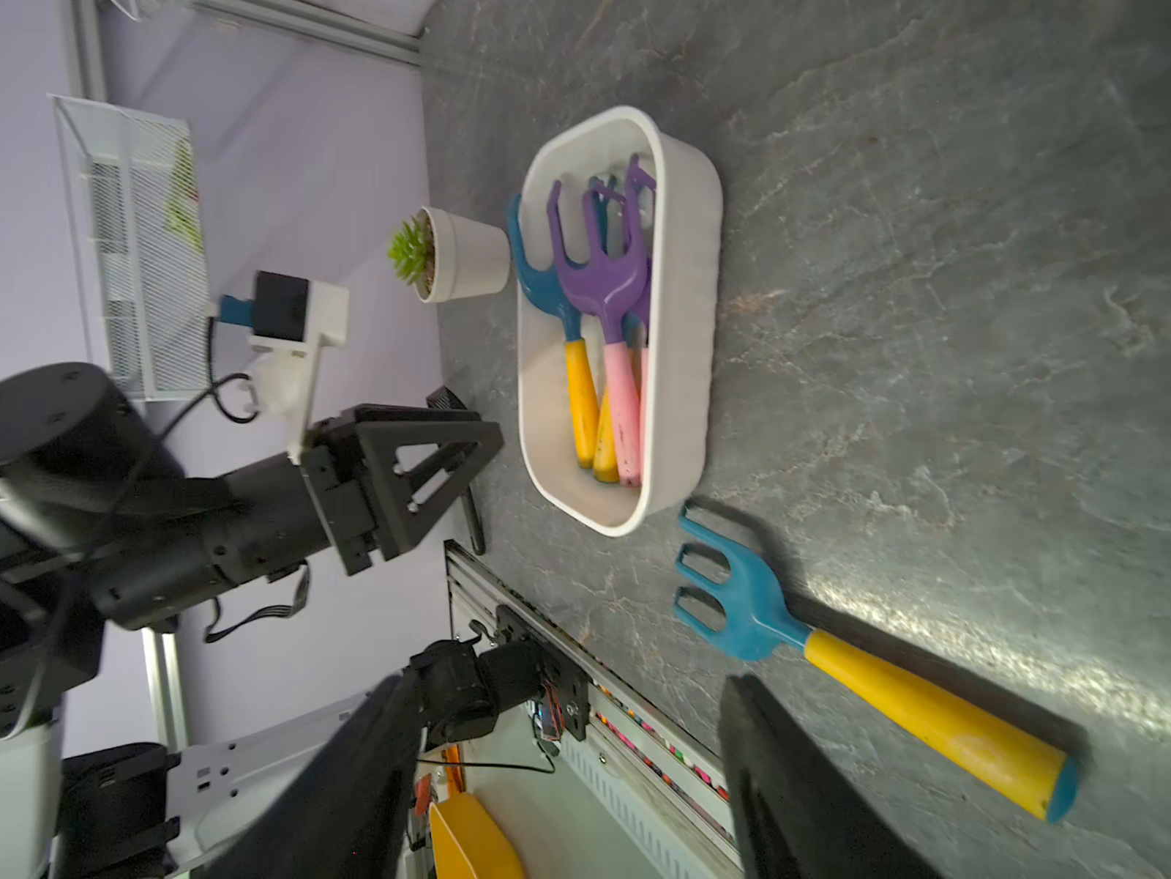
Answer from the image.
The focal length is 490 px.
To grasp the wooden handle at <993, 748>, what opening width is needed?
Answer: 2.3 cm.
